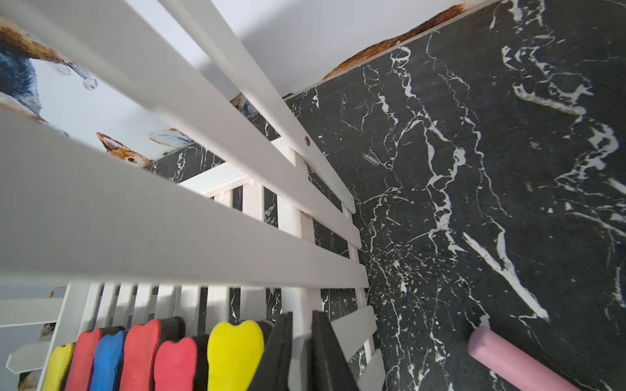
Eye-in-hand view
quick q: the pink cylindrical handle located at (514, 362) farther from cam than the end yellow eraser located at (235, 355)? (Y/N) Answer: Y
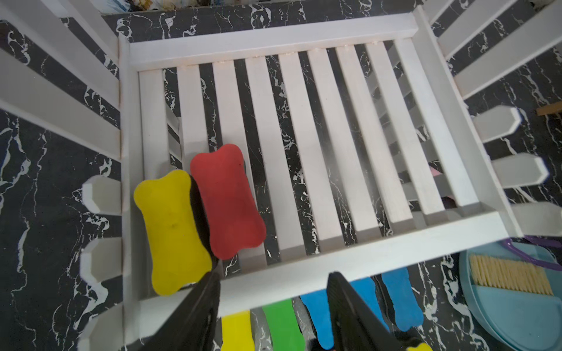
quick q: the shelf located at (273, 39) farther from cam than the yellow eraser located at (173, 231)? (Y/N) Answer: Y
